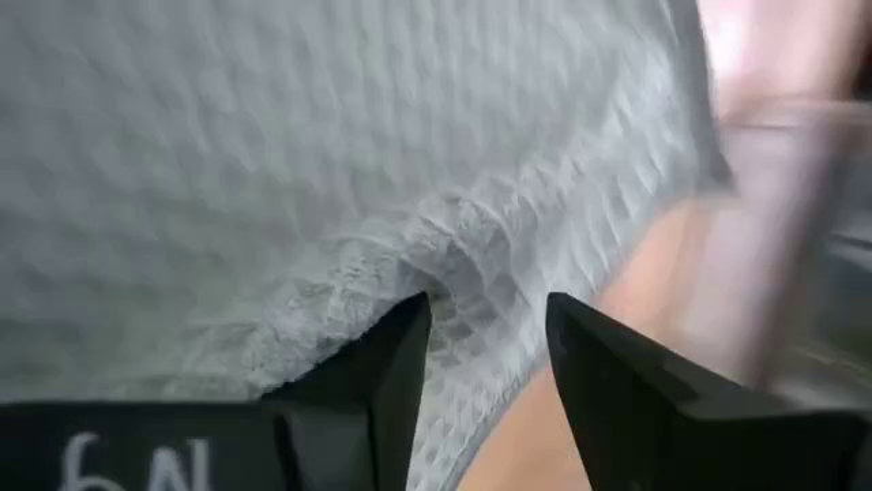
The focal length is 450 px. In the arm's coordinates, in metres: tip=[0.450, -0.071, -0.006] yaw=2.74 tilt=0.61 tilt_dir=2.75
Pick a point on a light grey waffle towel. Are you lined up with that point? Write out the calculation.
Light grey waffle towel: at (289, 161)
Spot straight below the gripper: (468, 313)
Error right in the image ≈ -0.041 m
Error up in the image ≈ 0.042 m
Image right, in the arm's axes = (cos(yaw), sin(yaw)) = (cos(2.74), sin(2.74)) = (-0.920, 0.391)
Image up, in the arm's axes = (-sin(yaw), cos(yaw)) = (-0.391, -0.920)
Move = error right · image right + error up · image up = -0.041 · (-0.920, 0.391) + 0.042 · (-0.391, -0.920) = (0.021, -0.055) m
New position = tip + move = (0.450, -0.071) + (0.021, -0.055) = (0.471, -0.126) m
Distance to move = √(0.021² + (-0.055)²) = 0.059 m
Lined up (within 0.02 m)? 0.059 ≥ 0.02, so no
